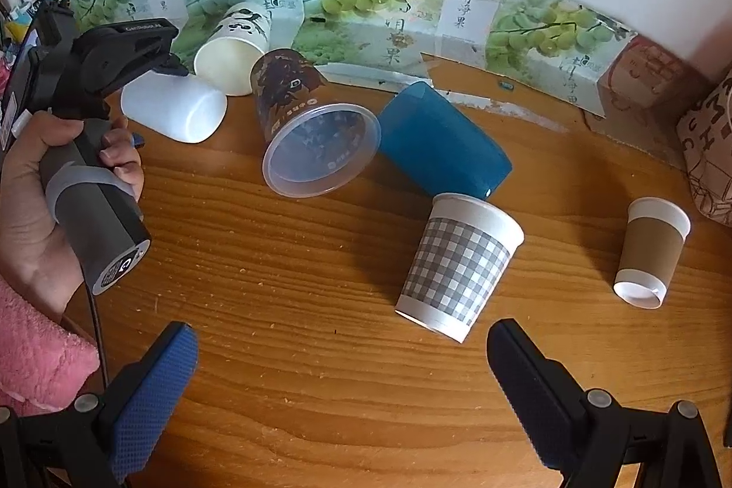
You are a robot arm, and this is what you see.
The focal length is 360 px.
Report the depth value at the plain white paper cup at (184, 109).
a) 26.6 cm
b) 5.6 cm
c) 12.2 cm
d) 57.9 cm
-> a
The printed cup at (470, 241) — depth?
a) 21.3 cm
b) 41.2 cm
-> a
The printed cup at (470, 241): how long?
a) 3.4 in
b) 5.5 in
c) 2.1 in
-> a
